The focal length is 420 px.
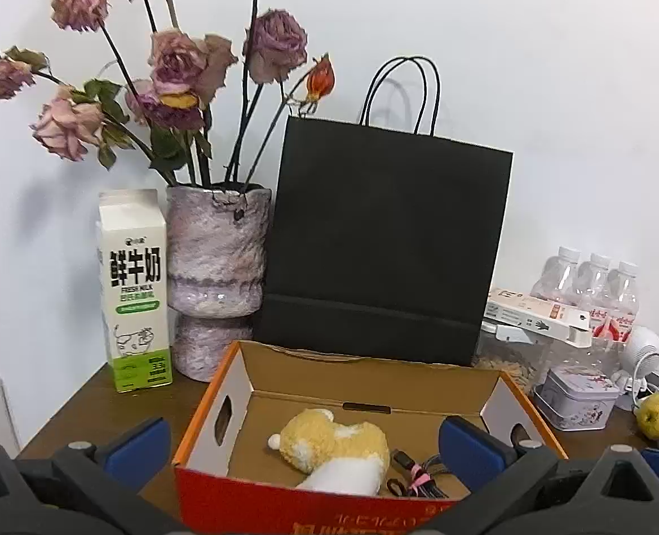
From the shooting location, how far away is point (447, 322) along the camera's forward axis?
1.558ft

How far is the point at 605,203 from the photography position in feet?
1.802

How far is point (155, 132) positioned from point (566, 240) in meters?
0.580

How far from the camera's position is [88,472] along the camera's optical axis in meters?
0.071

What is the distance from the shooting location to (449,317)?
47.4cm

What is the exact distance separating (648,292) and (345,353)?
1.806 ft

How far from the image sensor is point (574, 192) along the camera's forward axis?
549 mm

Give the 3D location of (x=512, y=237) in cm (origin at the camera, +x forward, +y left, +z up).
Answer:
(57.1, -26.5, 4.9)

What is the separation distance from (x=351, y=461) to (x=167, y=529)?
29.0 cm

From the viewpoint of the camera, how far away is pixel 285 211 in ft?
1.512

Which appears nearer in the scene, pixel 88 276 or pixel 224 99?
pixel 224 99

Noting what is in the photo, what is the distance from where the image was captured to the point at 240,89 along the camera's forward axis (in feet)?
1.738

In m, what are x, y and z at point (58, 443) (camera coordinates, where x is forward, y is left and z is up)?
(0.336, 0.278, -0.174)

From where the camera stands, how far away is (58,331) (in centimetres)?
62.3

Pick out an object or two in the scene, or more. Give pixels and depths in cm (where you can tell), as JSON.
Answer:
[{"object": "open cardboard box", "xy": [367, 375], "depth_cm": 48.3}, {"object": "coiled grey cable", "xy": [420, 485]}]

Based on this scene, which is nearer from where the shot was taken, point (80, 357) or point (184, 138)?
point (184, 138)

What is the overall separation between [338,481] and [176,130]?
367 mm

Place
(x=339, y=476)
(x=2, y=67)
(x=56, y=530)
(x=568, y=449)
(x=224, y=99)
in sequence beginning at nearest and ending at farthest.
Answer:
1. (x=56, y=530)
2. (x=339, y=476)
3. (x=2, y=67)
4. (x=568, y=449)
5. (x=224, y=99)
